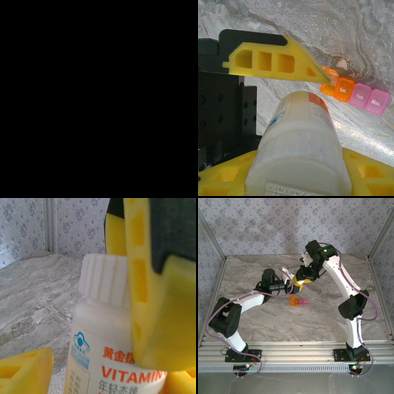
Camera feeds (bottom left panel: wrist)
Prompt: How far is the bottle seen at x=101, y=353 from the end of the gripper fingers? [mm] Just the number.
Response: 42

